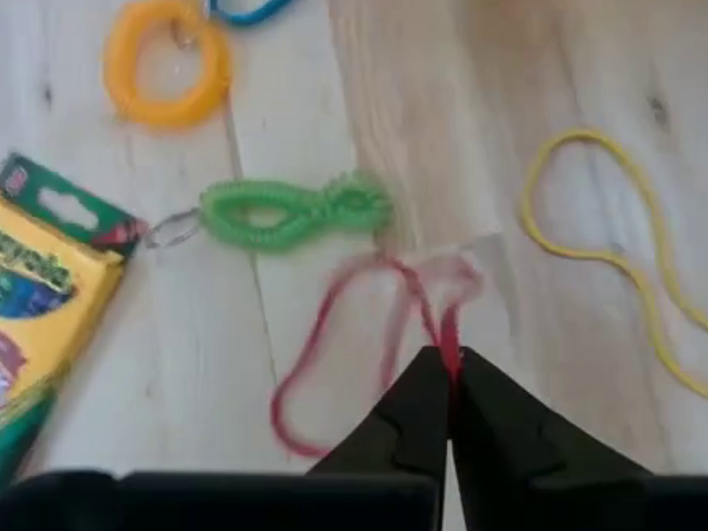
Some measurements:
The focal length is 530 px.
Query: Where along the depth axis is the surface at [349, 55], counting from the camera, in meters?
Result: 0.196 m
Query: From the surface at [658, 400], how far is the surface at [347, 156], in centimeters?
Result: 13.2 cm
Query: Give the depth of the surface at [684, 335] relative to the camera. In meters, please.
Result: 0.157 m
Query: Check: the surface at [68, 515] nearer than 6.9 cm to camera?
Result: yes
